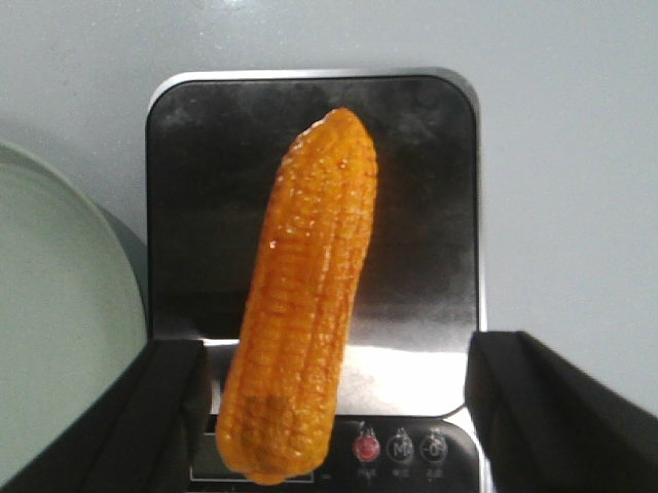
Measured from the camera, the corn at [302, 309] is 17.1 cm away.
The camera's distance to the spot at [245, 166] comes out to 21.0 cm.
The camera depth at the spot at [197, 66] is 24.8 cm.
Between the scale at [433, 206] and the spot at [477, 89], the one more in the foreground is the scale at [433, 206].
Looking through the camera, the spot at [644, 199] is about 23.8 cm away.
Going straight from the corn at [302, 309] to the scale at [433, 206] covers 7.2 cm.
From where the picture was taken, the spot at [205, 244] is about 21.0 cm away.
